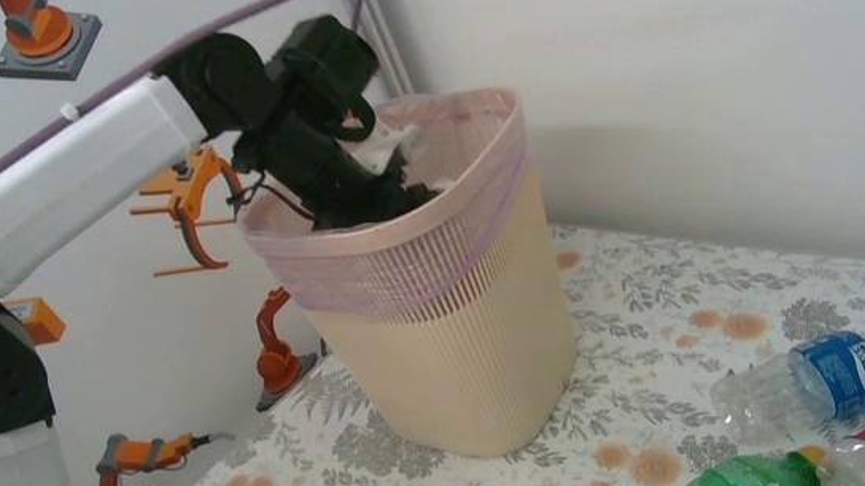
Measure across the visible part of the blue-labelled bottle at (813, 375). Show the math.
Real size ≈ 6.2 cm
Edges: (803, 344), (827, 418)
Apparent size = sqrt((827 - 803)^2 + (418 - 344)^2) = 78 px
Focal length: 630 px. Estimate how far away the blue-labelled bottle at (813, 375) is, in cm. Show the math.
Depth = focal length * real size / apparent size = 630 * 6.2 / 78 = 50.1 cm
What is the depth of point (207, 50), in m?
0.415
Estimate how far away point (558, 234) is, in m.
0.911
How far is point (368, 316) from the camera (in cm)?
54.0
